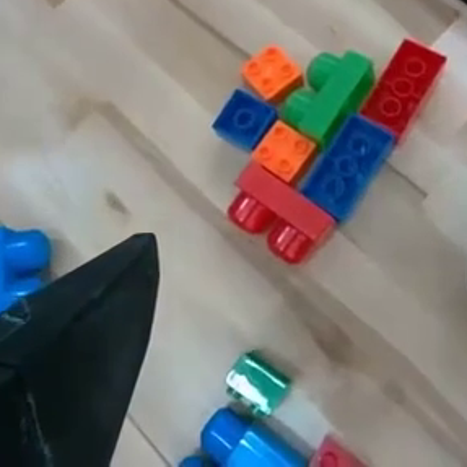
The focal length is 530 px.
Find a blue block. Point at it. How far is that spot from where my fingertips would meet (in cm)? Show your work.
Where the fingertips would meet: at (327, 259), depth ≈ 10.9 cm
Blue block: at (345, 171), depth ≈ 33.5 cm
Ahead = object depth - fingertip depth = 33.5 - 10.9 = 22.6 cm
Right of the fingertips ≈ 3.3 cm
Down from the fingertips ≈ -1.7 cm
Straight-line distance = sqrt(ahead^2 + right^2 + down^2) = sqrt(22.6^2 + 3.3^2 + (-1.7)^2) = 22.9 cm
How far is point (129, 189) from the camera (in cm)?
37.3
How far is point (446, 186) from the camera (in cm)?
34.4
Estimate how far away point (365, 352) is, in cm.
32.1
